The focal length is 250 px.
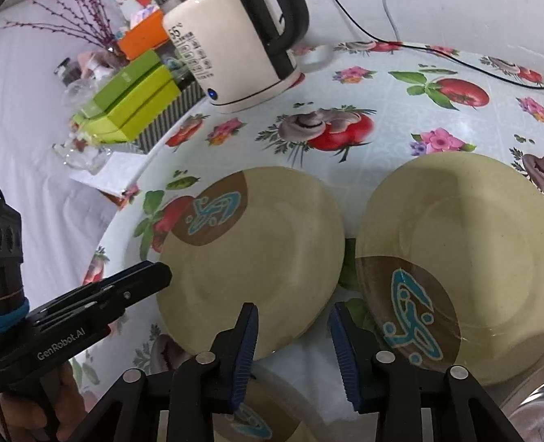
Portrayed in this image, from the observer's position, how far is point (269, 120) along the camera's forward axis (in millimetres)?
275

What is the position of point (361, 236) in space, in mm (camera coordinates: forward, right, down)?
(136, 51, 8)

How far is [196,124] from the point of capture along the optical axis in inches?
14.03

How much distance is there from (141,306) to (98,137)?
19.69 inches

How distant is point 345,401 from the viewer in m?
0.11

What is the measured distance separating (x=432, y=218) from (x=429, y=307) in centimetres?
5.6

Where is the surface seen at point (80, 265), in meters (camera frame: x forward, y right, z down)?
(0.868, -0.861, 0.173)

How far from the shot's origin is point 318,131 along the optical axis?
0.758 ft

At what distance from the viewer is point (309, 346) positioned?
0.13 m

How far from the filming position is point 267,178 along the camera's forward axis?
195 mm

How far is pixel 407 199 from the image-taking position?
5.50 inches

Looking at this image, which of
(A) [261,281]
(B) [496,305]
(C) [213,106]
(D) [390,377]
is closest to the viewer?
(D) [390,377]

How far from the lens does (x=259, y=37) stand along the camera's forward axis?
0.25 m

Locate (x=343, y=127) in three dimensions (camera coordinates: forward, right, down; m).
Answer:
(0.222, 0.066, -0.091)

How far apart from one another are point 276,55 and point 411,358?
0.33 m

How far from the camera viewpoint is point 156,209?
27.3 centimetres

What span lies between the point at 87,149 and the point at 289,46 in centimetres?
58.7

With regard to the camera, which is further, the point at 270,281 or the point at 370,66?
the point at 370,66

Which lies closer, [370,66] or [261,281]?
[261,281]

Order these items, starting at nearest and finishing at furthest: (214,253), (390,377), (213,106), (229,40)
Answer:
(390,377)
(214,253)
(229,40)
(213,106)

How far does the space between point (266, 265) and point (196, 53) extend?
27.4 centimetres

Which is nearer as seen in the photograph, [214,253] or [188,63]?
[214,253]

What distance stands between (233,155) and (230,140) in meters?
0.03
